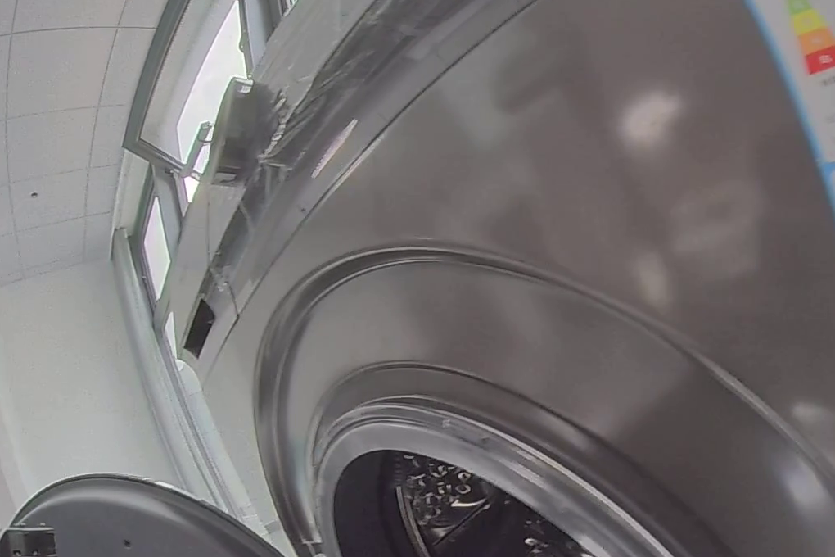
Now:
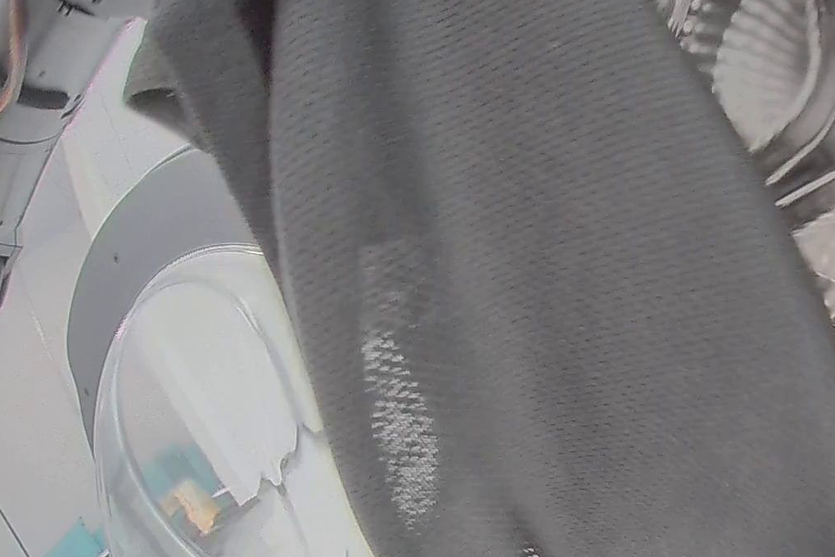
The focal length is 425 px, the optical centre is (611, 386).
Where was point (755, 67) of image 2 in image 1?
hidden
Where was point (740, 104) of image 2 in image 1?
hidden
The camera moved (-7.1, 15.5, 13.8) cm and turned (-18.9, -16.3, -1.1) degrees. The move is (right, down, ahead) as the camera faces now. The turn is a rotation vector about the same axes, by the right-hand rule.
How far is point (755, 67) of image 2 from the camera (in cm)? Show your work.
Same point in image 1: hidden, so can't triangulate
Depth ≈ 35.3 cm
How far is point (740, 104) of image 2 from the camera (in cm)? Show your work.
Same point in image 1: hidden, so can't triangulate
Depth ≈ 38.7 cm
